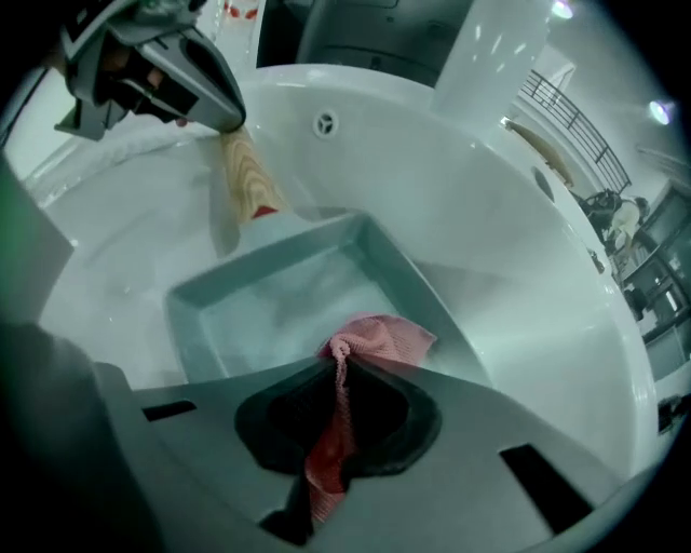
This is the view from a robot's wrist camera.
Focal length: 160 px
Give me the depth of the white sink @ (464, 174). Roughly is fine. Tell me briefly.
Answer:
8 cm or so.
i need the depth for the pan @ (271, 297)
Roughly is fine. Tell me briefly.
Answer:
Looks like 11 cm.
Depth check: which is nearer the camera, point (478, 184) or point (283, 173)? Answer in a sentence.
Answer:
Point (478, 184) sits closer.
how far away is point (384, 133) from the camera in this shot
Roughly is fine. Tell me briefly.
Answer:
Around 9 cm.
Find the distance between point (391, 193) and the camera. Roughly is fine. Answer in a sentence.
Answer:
It's 12 cm away.
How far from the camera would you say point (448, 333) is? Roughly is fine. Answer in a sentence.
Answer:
That's 11 cm.
